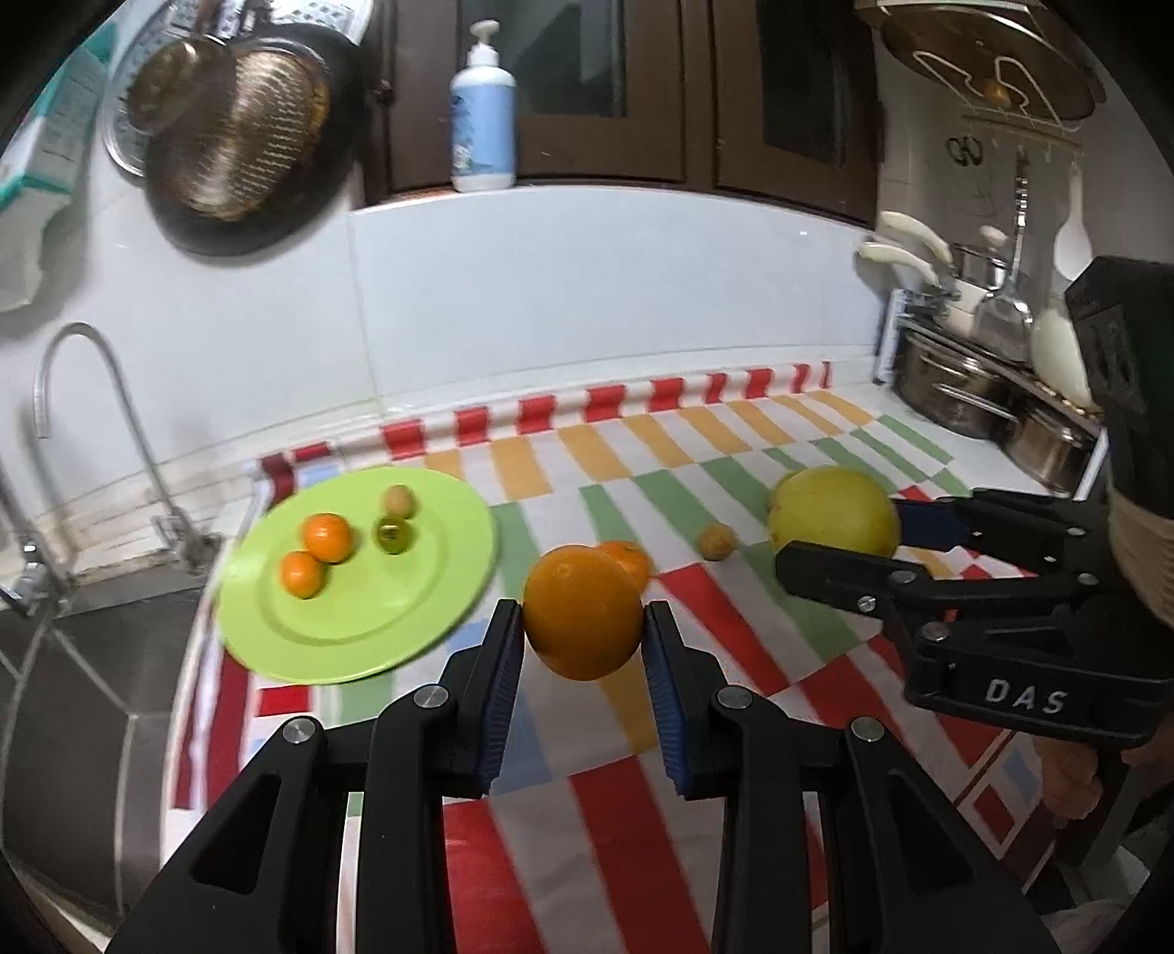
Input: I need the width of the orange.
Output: 1.2 inches
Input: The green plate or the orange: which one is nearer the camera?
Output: the orange
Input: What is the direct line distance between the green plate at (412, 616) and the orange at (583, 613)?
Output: 7.2 inches
